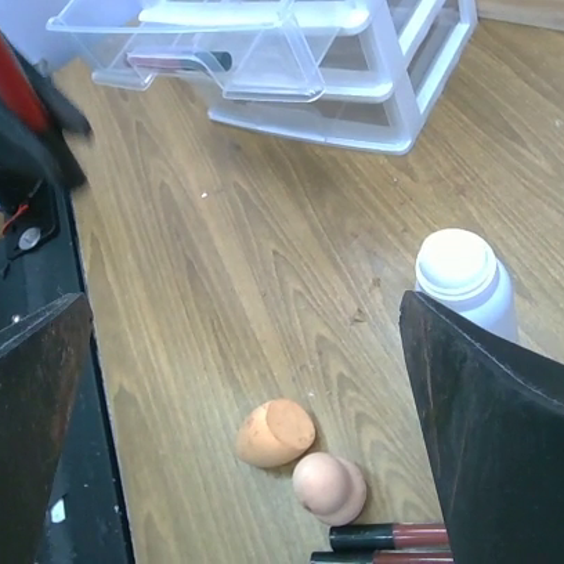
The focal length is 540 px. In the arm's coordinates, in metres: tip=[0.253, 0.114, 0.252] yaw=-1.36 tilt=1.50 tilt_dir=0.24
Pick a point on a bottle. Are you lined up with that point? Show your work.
Bottle: pixel (459, 270)
Where the gripper would land if lowered straight down: (410, 478)
Gap right in the picture ≈ 0.057 m
Gap up in the picture ≈ 0.047 m
Picture right, in the arm's axes = (cos(yaw), sin(yaw)) = (cos(-1.36), sin(-1.36)) = (0.209, -0.978)
Picture up, in the arm's axes = (-sin(yaw), cos(yaw)) = (0.978, 0.209)
Move = gap right × picture right + gap up × picture up = 0.057 × (0.209, -0.978) + 0.047 × (0.978, 0.209) = (0.058, -0.046) m
Target = tip + move = (0.253, 0.114) + (0.058, -0.046) = (0.311, 0.068) m
Length of the move = √(0.058² + (-0.046)²) = 0.074 m
Lined up (within 0.02 m)? 0.074 ≥ 0.02, so no
